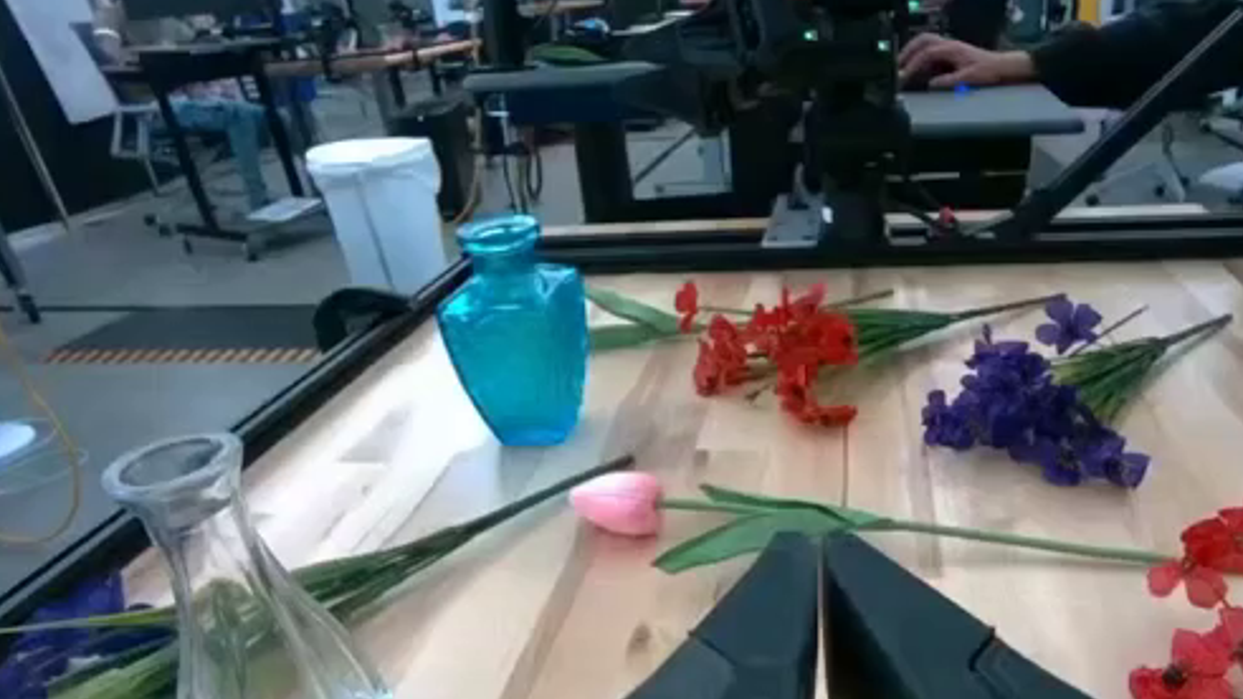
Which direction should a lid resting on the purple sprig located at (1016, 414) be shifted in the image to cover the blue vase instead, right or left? left
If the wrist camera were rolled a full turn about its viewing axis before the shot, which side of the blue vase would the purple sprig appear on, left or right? right
